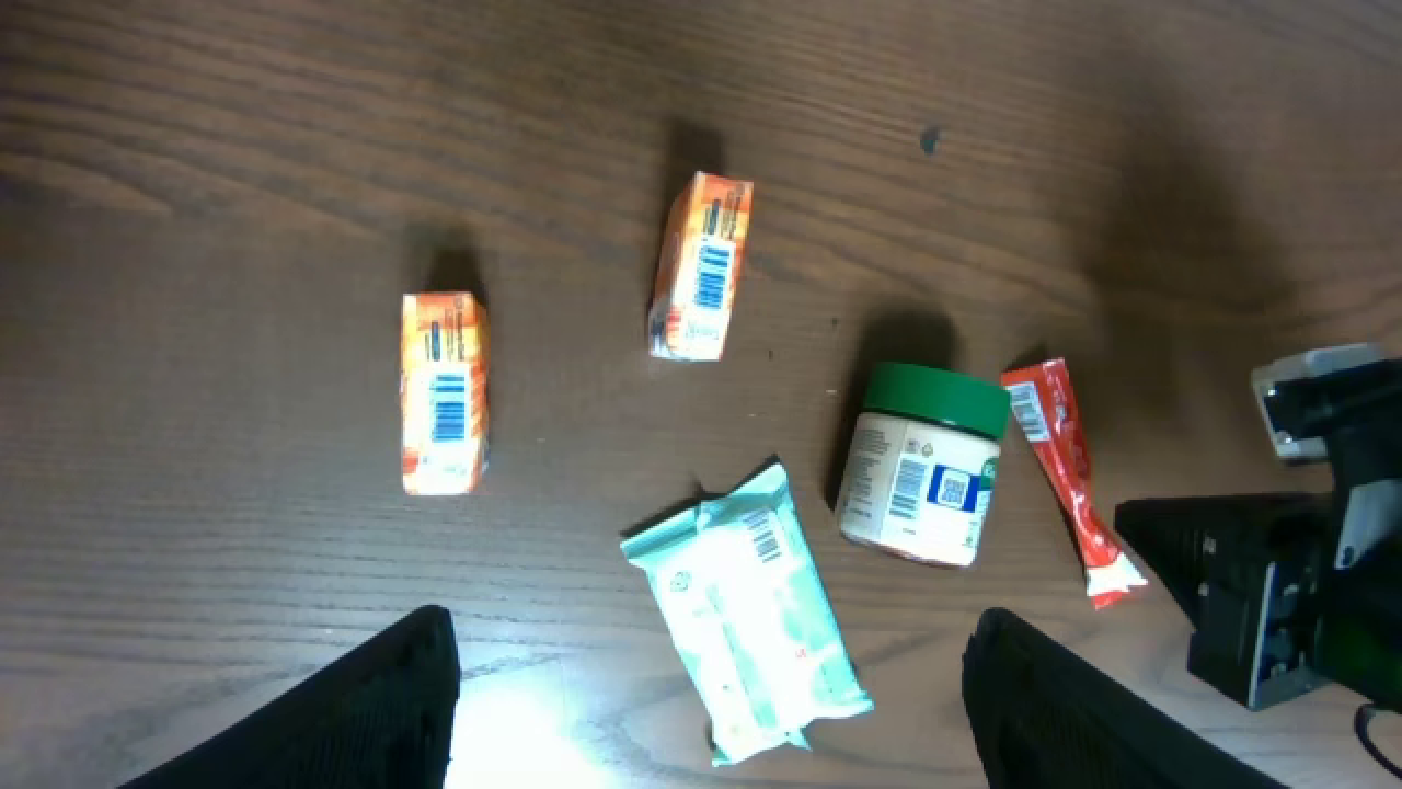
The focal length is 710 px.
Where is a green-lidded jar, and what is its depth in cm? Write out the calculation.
Location: (932, 424)
Edges: (902, 554), (945, 371)
Size in pixels = √((945 − 902)² + (554 − 371)²) = 188 px
True size ≈ 8.2 cm
Depth = focal length × true size / size in pixels = 710 × 8.2 / 188 = 31.0 cm
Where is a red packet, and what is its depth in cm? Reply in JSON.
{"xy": [1039, 384], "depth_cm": 38.3}
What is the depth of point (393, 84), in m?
0.30
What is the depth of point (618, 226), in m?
0.33
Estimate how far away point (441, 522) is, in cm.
31.0
